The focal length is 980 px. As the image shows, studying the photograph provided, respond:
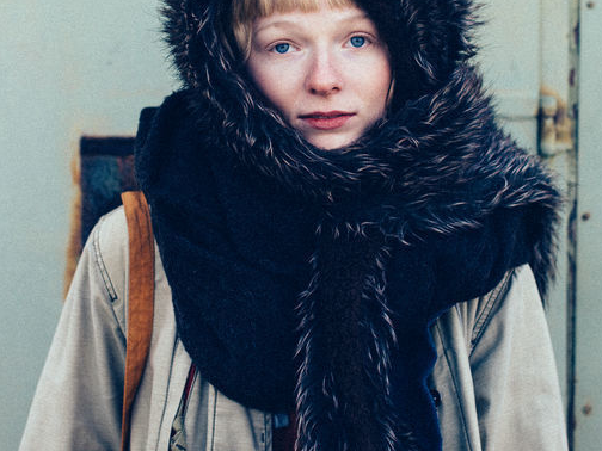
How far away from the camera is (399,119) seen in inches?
55.7

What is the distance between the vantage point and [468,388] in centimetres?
141

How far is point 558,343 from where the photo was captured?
2158 millimetres

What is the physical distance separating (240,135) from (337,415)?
0.41 m

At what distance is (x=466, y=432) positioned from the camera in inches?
55.6

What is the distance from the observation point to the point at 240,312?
1.37m

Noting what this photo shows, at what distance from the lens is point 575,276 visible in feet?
7.07

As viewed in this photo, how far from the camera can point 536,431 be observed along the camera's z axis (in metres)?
1.42

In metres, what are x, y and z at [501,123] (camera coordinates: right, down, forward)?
(0.44, -0.22, 2.11)

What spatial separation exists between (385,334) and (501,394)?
0.20m

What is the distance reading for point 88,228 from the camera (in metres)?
2.17

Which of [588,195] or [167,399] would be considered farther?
[588,195]

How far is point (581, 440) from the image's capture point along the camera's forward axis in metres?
2.20

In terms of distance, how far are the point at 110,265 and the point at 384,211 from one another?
406 mm

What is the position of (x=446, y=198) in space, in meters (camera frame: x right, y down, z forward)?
(0.21, -0.04, 1.43)

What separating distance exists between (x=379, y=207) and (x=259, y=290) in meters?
0.21

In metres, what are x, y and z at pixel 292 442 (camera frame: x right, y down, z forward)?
(-0.01, 0.30, 1.42)

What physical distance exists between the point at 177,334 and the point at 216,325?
8cm

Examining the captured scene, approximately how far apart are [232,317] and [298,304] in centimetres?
10

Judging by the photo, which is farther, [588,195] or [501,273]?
[588,195]
